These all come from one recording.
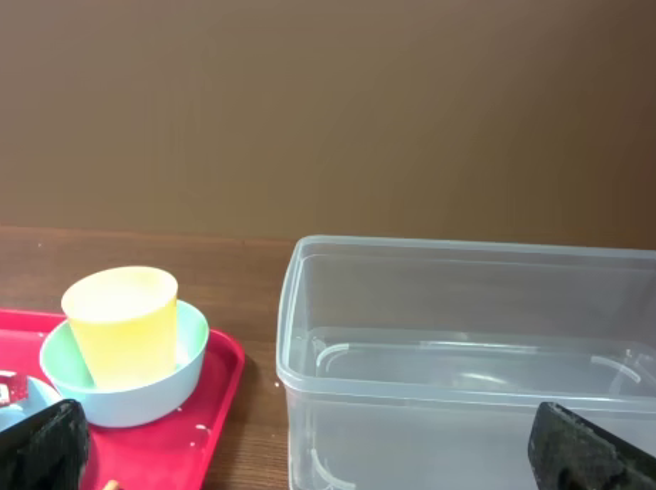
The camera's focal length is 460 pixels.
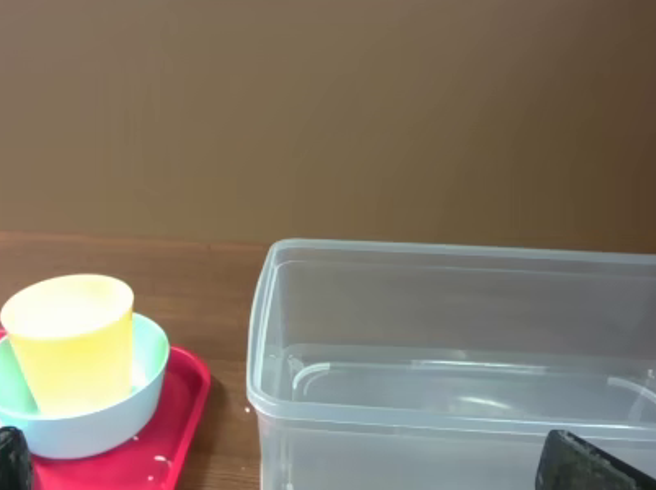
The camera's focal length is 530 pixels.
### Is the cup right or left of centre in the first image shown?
left

